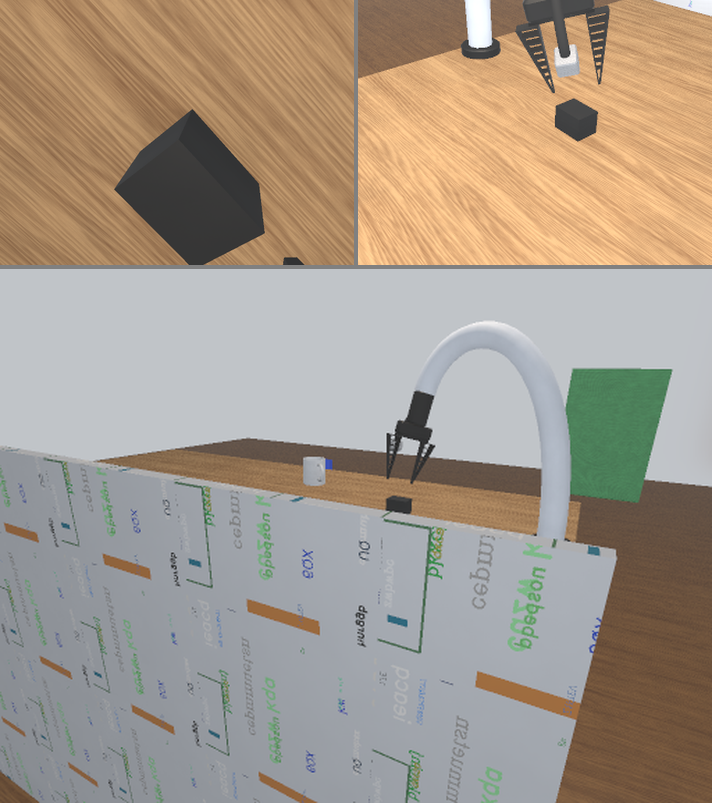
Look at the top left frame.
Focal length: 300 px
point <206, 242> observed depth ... 140 millimeters
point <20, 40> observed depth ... 163 millimeters
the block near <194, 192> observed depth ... 131 millimeters
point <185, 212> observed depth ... 135 millimeters
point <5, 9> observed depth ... 158 millimeters
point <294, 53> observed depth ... 140 millimeters
